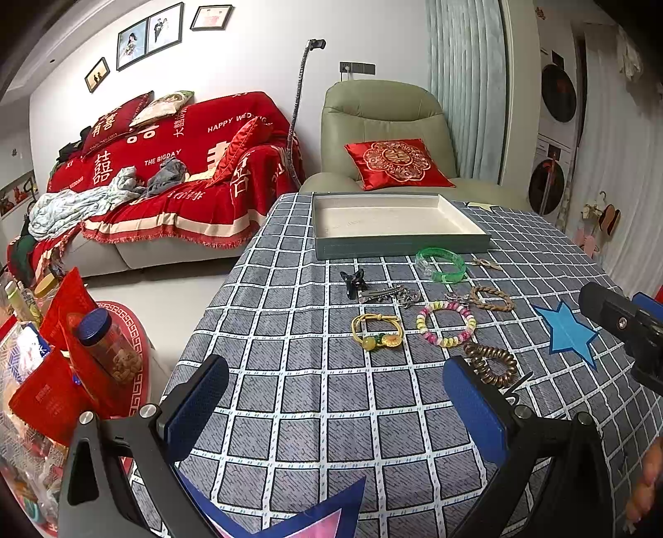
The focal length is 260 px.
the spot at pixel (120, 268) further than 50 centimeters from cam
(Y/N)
Y

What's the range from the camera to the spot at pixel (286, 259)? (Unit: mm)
About 373 millimeters

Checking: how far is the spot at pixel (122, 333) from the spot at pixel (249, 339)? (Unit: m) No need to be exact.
About 0.36 meters

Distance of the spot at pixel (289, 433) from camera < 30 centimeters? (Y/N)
Y

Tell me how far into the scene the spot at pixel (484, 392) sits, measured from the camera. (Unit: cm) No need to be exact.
About 7 centimeters

